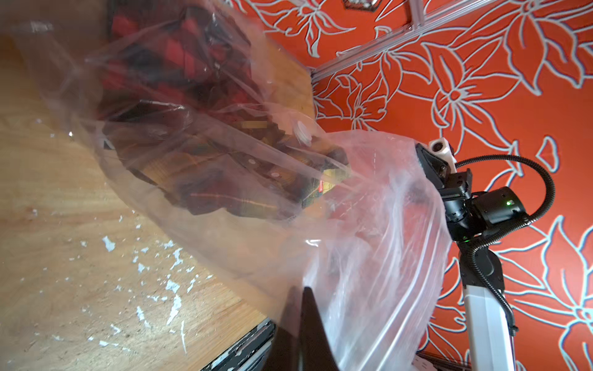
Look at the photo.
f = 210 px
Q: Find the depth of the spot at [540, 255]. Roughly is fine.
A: The spot at [540, 255] sits about 54cm away.
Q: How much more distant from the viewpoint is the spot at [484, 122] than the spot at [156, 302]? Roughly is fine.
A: 28cm behind.
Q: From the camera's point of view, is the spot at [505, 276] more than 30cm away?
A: Yes.
